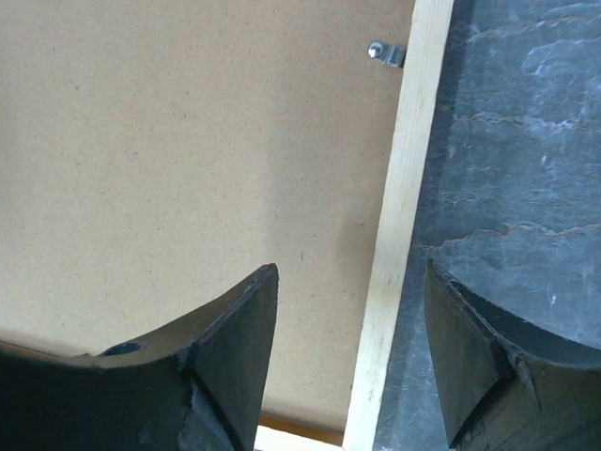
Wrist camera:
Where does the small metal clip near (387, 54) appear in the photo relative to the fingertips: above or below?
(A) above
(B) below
(A) above
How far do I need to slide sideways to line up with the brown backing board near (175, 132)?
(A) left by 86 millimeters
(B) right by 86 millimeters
(A) left by 86 millimeters
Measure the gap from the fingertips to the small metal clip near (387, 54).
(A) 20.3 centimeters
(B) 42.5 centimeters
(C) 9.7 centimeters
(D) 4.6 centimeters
(C) 9.7 centimeters
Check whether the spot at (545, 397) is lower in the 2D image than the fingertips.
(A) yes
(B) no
(A) yes
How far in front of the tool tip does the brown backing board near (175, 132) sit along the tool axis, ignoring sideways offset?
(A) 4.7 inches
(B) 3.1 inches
(B) 3.1 inches
